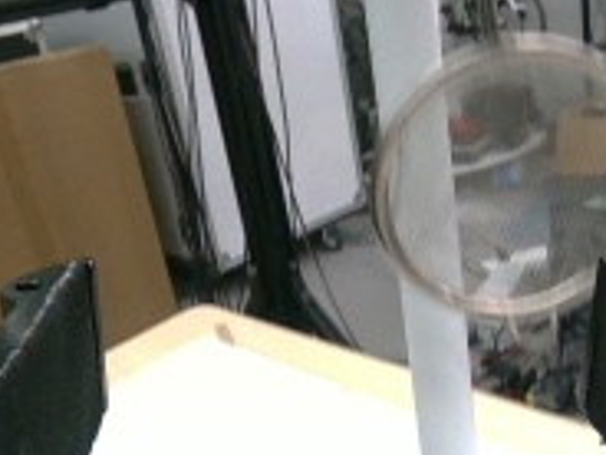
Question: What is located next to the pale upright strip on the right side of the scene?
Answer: A round, see-through mesh object with a rim is next to the pale strip, partly overlapping it.

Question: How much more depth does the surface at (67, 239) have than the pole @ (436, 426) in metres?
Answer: Approximately 1.86 m.

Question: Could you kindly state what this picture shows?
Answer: The picture shows a gripper's view over a white-topped table with a wooden edge, with a round mesh object on the right and a cluttered workspace behind.

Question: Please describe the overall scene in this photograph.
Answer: A table with a white top and a light wooden edge occupies the foreground, with parts of a black gripper visible at the left and right sides. A pale upright strip and a round, see-through mesh object with a rim stand out on the right. Behind them are a brown panel, a black pole with cables, white boards and a cluttered area.

